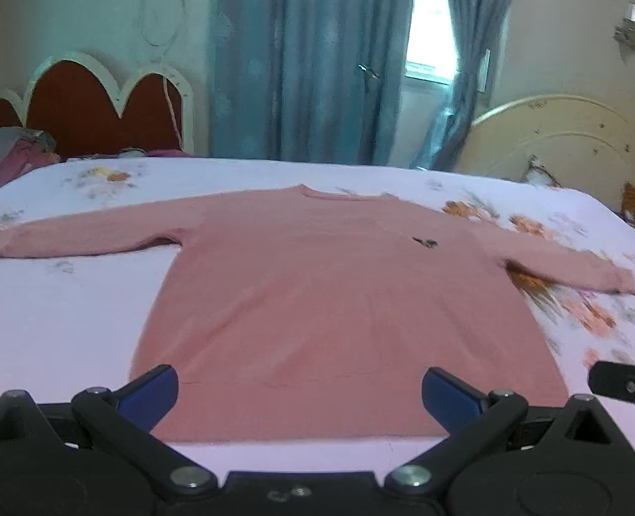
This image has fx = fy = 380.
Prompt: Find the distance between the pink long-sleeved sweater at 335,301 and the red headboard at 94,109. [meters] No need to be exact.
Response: ~1.75 m

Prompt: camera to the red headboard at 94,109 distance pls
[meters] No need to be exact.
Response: ~1.52 m

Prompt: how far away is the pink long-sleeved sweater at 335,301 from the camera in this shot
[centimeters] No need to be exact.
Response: ~43 cm

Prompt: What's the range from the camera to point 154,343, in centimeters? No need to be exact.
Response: ~34 cm

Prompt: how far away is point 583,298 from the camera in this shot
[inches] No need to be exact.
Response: ~20 in

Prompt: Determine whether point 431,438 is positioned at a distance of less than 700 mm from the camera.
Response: yep

